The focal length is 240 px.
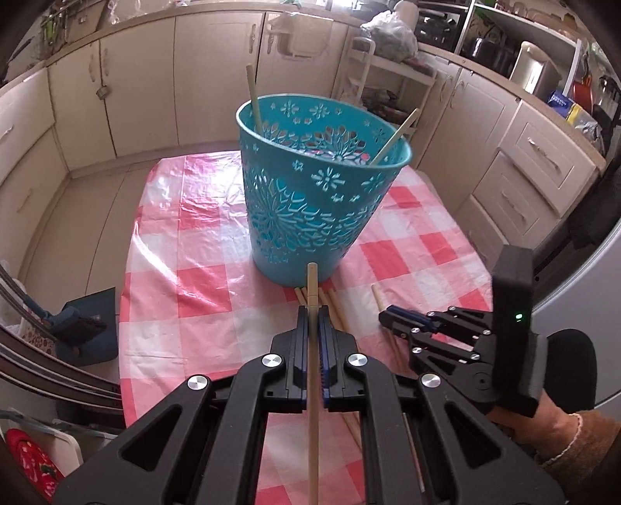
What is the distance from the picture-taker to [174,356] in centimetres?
17.5

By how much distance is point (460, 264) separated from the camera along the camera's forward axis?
31.6 centimetres

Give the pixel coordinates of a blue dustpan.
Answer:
(106, 342)

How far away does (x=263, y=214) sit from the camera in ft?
0.578

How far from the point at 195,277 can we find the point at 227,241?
0.058 m

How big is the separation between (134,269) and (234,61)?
0.983 metres

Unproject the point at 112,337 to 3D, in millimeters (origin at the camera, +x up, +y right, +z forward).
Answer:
(-252, -582, 495)

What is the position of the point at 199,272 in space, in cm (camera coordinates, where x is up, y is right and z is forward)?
(-2.2, -11.6, 23.5)

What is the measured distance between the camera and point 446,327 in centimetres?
19.8

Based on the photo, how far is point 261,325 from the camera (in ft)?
0.708

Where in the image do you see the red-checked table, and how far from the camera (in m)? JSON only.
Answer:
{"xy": [194, 280], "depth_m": 0.228}

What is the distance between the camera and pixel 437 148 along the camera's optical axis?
0.888m

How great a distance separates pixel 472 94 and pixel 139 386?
1.180m

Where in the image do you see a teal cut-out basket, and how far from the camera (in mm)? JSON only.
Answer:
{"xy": [311, 218], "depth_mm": 157}

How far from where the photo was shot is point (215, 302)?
0.219 m

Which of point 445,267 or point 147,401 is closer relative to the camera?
point 147,401

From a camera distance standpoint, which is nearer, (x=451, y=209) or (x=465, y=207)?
(x=465, y=207)

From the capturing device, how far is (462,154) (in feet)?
2.506

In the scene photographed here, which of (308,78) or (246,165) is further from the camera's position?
(308,78)

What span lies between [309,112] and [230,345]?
233 millimetres
